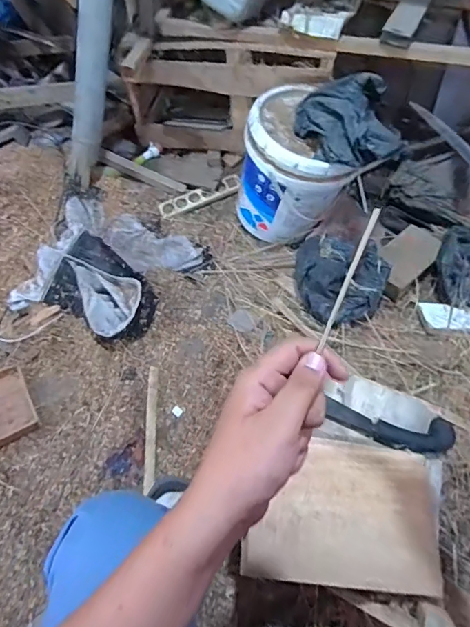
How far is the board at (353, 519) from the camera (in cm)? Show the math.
Edges: (241, 543), (438, 543)
True size ≈ 29.5 cm
Apparent size = 438 − 241 = 197 px
Focal length ≈ 440 px
Distance from the camera = focal length × true size / apparent size = 440 × 29.5 / 197 = 65.9 cm
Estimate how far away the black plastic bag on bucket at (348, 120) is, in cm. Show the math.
Edges: (294, 118), (386, 88)
True size ≈ 21.8 cm
Apparent size = √((386 − 294)² + (118 − 88)²) = 97 px
Distance from the camera = focal length × true size / apparent size = 440 × 21.8 / 97 = 98.9 cm
